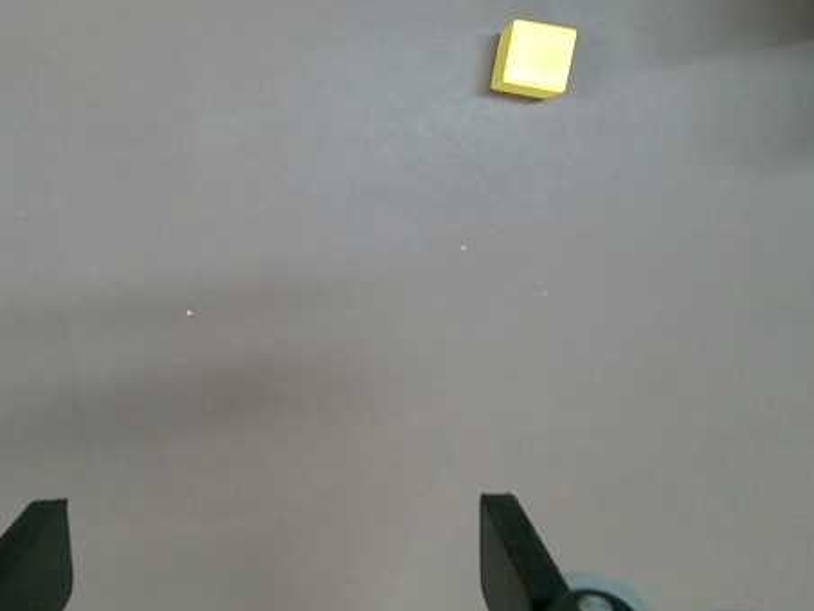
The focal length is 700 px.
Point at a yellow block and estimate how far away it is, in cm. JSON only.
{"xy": [535, 53], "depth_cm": 52.9}
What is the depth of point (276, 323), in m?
0.611
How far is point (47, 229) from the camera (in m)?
0.608
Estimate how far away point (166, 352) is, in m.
0.618
